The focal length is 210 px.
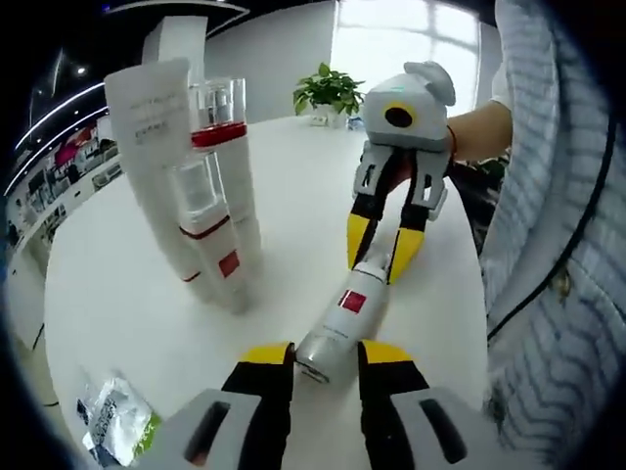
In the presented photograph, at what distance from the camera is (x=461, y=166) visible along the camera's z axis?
41.61 inches

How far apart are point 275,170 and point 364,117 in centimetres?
27.3

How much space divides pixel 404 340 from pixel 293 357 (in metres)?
0.089

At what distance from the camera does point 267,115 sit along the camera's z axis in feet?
7.845

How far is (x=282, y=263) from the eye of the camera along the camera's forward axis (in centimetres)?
19.8

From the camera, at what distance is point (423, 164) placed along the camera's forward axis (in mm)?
165

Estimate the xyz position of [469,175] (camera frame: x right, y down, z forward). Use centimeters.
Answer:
(102.1, -49.6, 109.7)

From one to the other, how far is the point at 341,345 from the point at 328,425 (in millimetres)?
56

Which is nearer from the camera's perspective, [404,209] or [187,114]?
[187,114]

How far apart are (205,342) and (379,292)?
0.139 metres

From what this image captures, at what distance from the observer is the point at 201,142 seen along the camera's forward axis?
109mm

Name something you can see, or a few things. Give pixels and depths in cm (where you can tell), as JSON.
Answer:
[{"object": "standing bottles", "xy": [210, 196], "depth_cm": 9.6}, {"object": "plant", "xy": [328, 90], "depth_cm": 87.7}, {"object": "round table", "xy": [127, 294]}]

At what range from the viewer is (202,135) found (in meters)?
0.107

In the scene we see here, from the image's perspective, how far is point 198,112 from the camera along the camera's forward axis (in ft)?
0.321

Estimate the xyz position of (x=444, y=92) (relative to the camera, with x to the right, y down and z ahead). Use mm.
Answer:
(105, -133, 116)

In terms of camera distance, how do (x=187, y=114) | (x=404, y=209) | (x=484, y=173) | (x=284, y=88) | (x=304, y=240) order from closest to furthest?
1. (x=187, y=114)
2. (x=404, y=209)
3. (x=304, y=240)
4. (x=484, y=173)
5. (x=284, y=88)

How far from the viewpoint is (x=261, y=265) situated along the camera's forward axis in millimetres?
194

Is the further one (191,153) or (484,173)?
(484,173)
